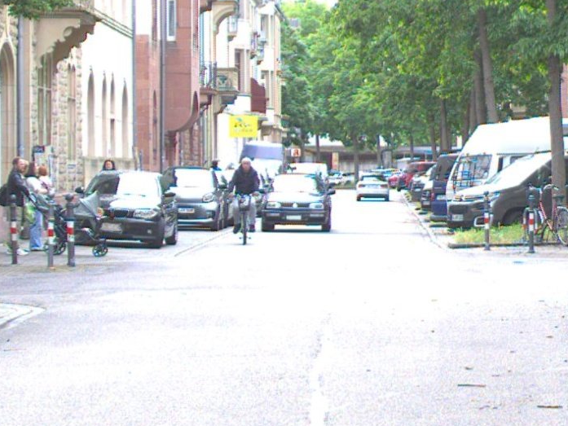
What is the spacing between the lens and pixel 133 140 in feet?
240

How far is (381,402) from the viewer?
1720 centimetres

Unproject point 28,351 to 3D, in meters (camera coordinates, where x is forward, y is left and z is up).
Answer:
(22.51, 2.05, -1.10)

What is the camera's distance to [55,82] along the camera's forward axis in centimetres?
5529

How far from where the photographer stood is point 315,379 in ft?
62.7

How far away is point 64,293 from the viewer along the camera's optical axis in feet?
107

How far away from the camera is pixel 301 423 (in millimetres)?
16096

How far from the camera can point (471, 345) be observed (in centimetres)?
2191

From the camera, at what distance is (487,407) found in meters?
16.7

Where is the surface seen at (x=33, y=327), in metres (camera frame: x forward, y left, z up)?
(26.44, 2.36, -1.07)

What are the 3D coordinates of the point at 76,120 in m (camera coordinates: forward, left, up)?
(58.77, 4.35, 1.91)

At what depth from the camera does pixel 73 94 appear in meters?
58.6
